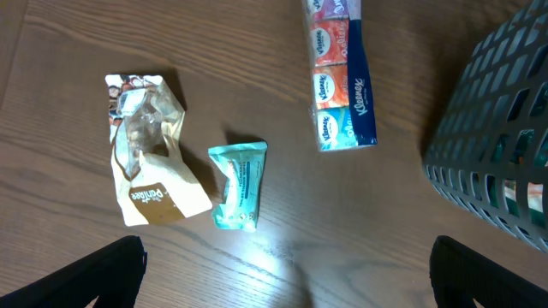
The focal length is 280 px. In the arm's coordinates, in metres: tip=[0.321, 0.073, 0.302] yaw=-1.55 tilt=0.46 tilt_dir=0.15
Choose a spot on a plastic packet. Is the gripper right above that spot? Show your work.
Plastic packet: at (343, 116)
Going straight down, the gripper lands at: (288, 177)
Error right in the image ≈ 0.070 m
Error up in the image ≈ 0.082 m
Image right, in the arm's axes = (cos(yaw), sin(yaw)) = (cos(-1.55), sin(-1.55)) = (0.021, -1.000)
Image up, in the arm's axes = (-sin(yaw), cos(yaw)) = (1.000, 0.021)
Move = error right × image right + error up × image up = 0.070 × (0.021, -1.000) + 0.082 × (1.000, 0.021) = (0.083, -0.068) m
New position = tip + move = (0.321, 0.073) + (0.083, -0.068) = (0.404, 0.005) m
Distance to move = √(0.083² + (-0.068)²) = 0.107 m
Lined up (within 0.02 m)? 0.107 ≥ 0.02, so no
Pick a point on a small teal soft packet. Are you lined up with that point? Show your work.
Small teal soft packet: at (238, 158)
Going straight down, the gripper lands at: (288, 177)
Error right in the image ≈ -0.064 m
Error up in the image ≈ 0.027 m
Image right, in the arm's axes = (cos(yaw), sin(yaw)) = (cos(-1.55), sin(-1.55)) = (0.021, -1.000)
Image up, in the arm's axes = (-sin(yaw), cos(yaw)) = (1.000, 0.021)
Move = error right × image right + error up × image up = -0.064 × (0.021, -1.000) + 0.027 × (1.000, 0.021) = (0.026, 0.065) m
New position = tip + move = (0.321, 0.073) + (0.026, 0.065) = (0.347, 0.138) m
Distance to move = √(0.026² + 0.065²) = 0.070 m
Lined up (within 0.02 m)? 0.070 ≥ 0.02, so no
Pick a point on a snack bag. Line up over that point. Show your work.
Snack bag: at (160, 193)
Going straight down, the gripper lands at: (288, 177)
Error right in the image ≈ -0.173 m
Error up in the image ≈ -0.022 m
Image right, in the arm's axes = (cos(yaw), sin(yaw)) = (cos(-1.55), sin(-1.55)) = (0.021, -1.000)
Image up, in the arm's axes = (-sin(yaw), cos(yaw)) = (1.000, 0.021)
Move = error right × image right + error up × image up = -0.173 × (0.021, -1.000) + (-0.022) × (1.000, 0.021) = (-0.026, 0.173) m
New position = tip + move = (0.321, 0.073) + (-0.026, 0.173) = (0.295, 0.246) m
Distance to move = √((-0.026)² + 0.173²) = 0.175 m
Already lined up (within 0.02 m)? 0.175 ≥ 0.02, so no
